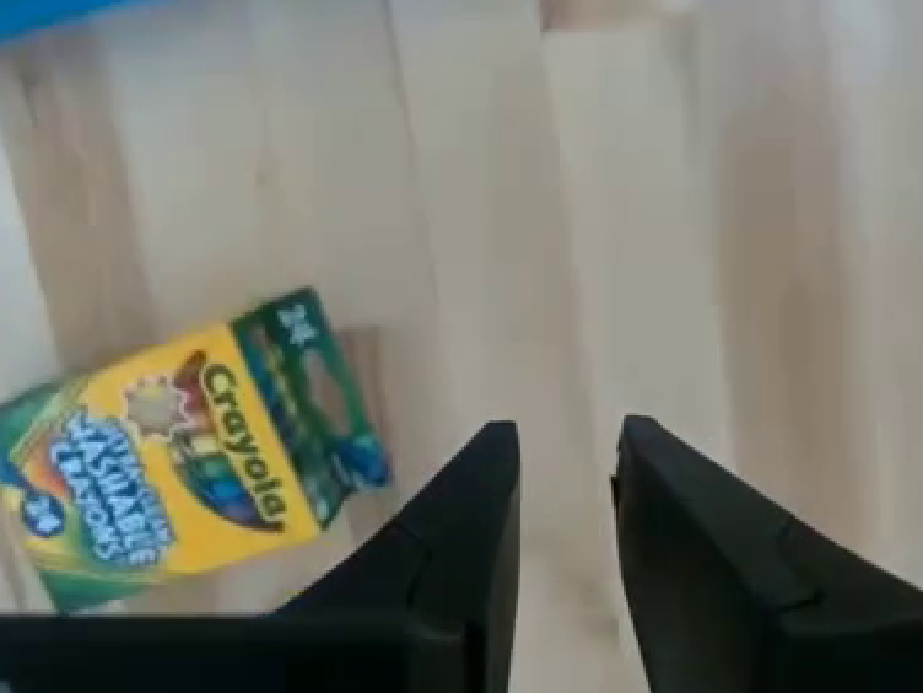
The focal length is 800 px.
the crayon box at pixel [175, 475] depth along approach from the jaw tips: 5 in
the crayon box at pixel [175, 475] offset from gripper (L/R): left: 4 in
